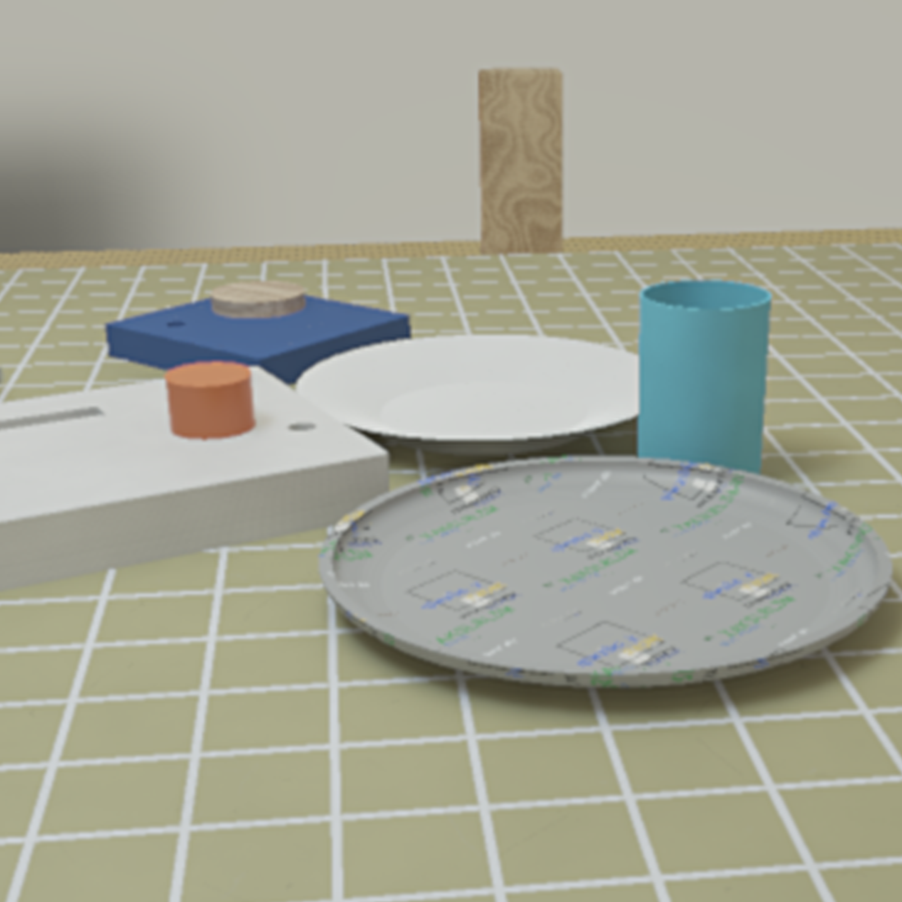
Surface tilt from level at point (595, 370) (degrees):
22 degrees
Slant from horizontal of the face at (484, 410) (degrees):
0 degrees
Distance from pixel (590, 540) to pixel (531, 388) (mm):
194 mm
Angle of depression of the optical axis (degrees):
18 degrees
